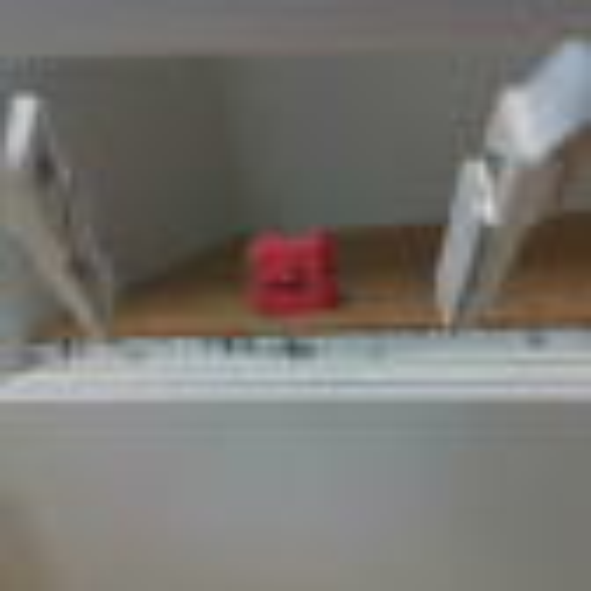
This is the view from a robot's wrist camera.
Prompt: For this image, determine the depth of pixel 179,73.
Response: Depth: 53.6 cm.

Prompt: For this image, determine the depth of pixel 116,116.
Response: Depth: 44.7 cm.

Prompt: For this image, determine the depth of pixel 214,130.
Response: Depth: 58.3 cm.

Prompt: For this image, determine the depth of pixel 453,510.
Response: Depth: 26.6 cm.

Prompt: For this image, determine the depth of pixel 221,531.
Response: Depth: 29.7 cm.

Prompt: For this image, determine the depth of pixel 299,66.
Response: Depth: 60.0 cm.

